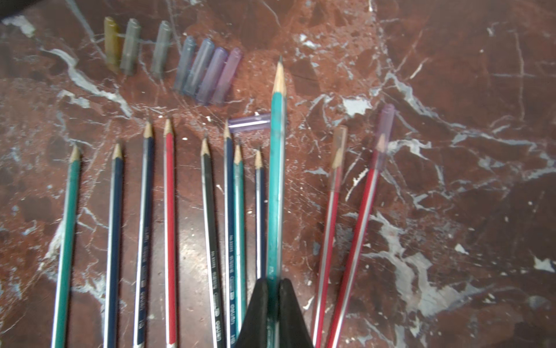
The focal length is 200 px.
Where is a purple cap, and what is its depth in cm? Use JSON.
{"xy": [224, 82], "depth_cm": 16.3}
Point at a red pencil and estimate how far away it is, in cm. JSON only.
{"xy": [387, 115], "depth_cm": 14.6}
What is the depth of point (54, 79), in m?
0.189
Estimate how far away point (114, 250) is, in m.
0.157
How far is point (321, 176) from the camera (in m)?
0.151
